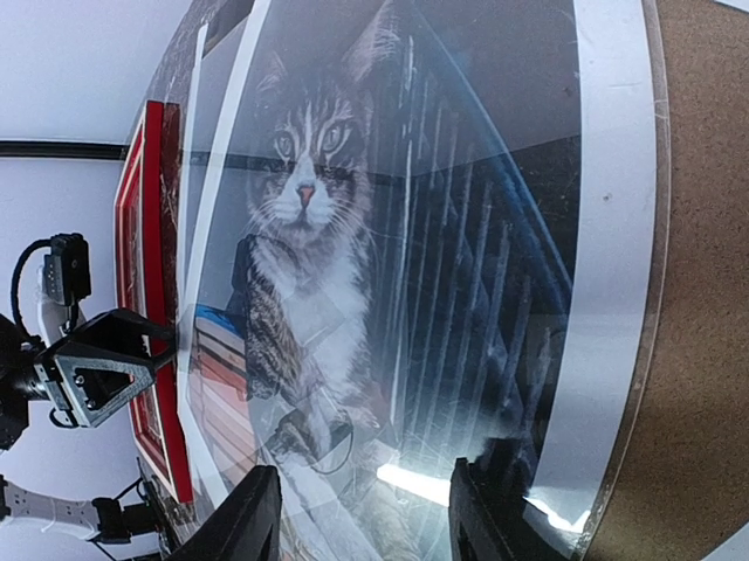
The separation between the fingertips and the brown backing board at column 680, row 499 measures 7.5 cm.
